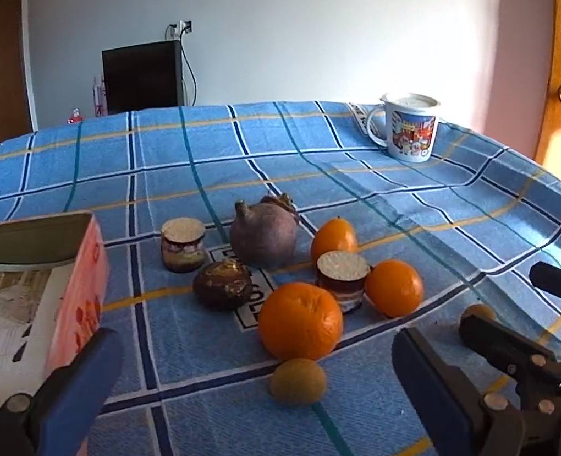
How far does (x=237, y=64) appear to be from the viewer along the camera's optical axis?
1468mm

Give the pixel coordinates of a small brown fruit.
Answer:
[478, 311]

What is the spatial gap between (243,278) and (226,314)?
0.025 meters

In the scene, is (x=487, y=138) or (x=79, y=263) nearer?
(x=79, y=263)

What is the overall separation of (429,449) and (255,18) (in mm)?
1596

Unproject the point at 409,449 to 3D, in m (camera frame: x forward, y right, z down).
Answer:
(0.128, 0.064, 0.105)

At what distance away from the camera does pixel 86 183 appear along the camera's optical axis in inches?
14.14

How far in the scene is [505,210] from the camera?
36.5cm

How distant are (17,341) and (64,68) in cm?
331.8

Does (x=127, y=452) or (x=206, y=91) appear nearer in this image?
(x=127, y=452)

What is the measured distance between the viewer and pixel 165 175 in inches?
15.38

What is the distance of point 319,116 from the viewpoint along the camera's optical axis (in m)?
0.529

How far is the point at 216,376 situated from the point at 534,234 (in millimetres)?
380

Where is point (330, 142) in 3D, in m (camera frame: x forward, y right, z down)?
(0.509, 0.078, -0.132)

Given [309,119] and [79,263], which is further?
[309,119]

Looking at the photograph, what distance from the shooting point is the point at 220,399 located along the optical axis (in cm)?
15.0

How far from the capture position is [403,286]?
199mm

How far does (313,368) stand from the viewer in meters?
0.152
